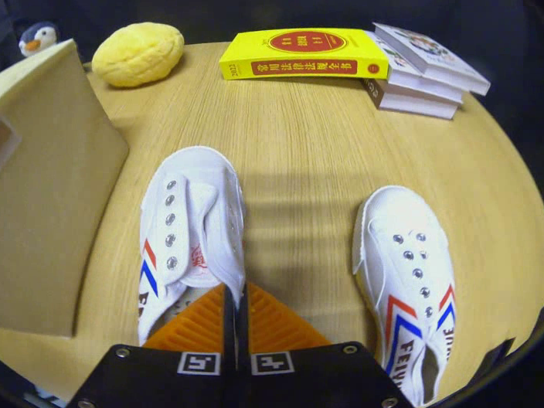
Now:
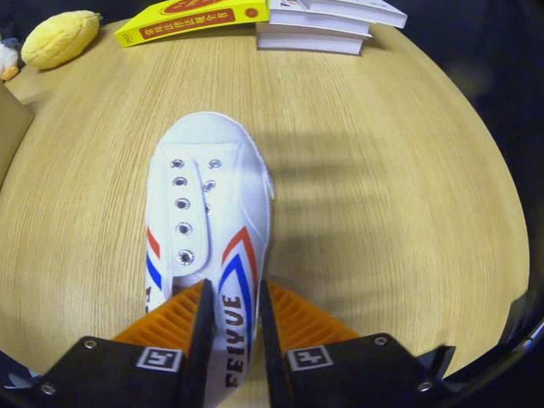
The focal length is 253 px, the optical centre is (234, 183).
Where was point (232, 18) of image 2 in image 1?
[354, 71]
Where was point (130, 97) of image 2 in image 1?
[271, 145]
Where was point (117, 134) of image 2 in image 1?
[276, 190]
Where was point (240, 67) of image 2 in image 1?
[367, 126]
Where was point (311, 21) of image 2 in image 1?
[423, 85]
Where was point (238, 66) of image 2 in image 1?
[365, 125]
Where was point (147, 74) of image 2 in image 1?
[278, 119]
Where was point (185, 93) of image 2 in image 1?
[334, 151]
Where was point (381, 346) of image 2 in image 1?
on the gripper
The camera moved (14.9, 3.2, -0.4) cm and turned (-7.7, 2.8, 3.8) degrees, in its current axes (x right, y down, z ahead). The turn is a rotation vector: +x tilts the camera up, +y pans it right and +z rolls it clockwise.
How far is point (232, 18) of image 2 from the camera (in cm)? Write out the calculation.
In image 1: (354, 71)
Lens distortion: too large to triangulate
Depth ≈ 29.2 cm
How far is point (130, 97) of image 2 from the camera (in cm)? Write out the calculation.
In image 1: (271, 145)
Lens distortion: too large to triangulate
Depth ≈ 27.1 cm
